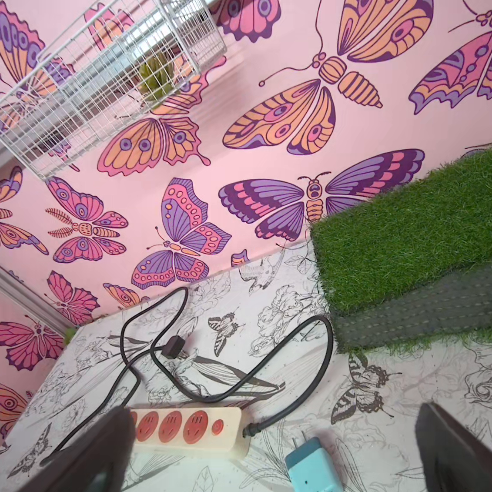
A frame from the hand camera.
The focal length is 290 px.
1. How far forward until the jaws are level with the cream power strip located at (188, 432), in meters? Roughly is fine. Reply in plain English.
Moving straight along its axis, the tool tip reaches the level of the cream power strip located at (188, 432) after 0.18m.
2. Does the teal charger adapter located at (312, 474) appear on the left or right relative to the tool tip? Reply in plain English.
The teal charger adapter located at (312, 474) is positioned to the gripper's right.
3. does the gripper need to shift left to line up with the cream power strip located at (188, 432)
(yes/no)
yes
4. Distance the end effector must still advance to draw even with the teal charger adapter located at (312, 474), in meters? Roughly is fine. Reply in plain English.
Along where the gripper points, the separation between its tips and the teal charger adapter located at (312, 474) is 0.10m.
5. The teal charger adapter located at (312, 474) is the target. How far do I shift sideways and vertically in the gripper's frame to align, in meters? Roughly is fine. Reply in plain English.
Aligning the claw with the teal charger adapter located at (312, 474) in the gripper's own frame takes 0.04m to the right and 0.21m down.
